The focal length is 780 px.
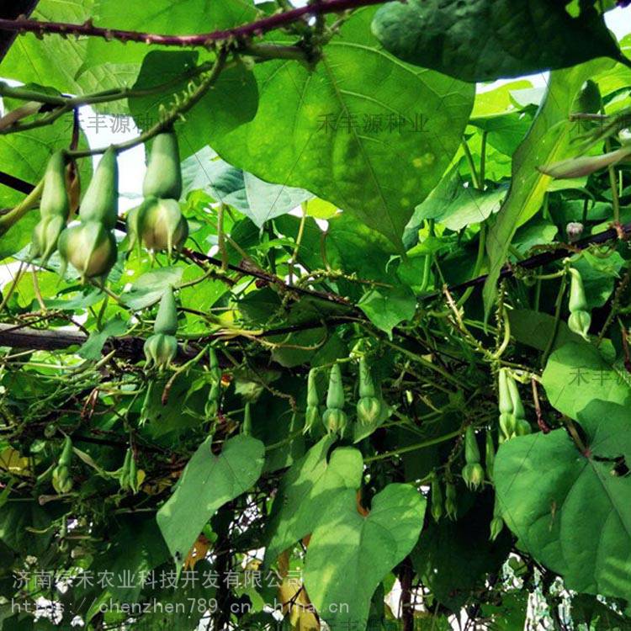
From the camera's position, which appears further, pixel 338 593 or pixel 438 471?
pixel 438 471

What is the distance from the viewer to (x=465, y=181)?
3.09ft

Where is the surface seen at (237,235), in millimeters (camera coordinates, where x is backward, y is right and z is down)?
(-939, -93, -96)

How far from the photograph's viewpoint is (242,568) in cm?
125

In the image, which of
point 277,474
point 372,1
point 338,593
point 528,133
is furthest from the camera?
point 277,474

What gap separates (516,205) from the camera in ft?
1.67

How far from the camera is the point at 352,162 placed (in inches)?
21.0

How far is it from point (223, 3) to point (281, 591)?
3.18ft

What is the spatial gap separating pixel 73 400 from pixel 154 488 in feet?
0.71

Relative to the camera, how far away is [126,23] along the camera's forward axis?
50 centimetres

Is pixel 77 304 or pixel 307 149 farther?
pixel 77 304

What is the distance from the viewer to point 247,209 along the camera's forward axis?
0.82m

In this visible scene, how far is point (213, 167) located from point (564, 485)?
1.59ft

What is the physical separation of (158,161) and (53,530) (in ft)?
3.42

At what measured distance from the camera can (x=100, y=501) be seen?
113 cm

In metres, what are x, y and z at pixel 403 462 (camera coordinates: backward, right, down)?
(-1.01, 0.11, 0.19)

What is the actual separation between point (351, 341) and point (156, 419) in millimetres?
280

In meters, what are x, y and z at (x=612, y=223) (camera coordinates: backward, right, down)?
(-0.69, 0.26, -0.08)

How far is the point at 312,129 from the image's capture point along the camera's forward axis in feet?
1.79

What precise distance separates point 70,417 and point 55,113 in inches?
37.6

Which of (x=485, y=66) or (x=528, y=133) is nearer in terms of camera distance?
(x=485, y=66)

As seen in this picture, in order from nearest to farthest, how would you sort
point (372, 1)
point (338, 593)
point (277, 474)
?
point (372, 1), point (338, 593), point (277, 474)

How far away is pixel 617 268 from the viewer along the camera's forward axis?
78 cm
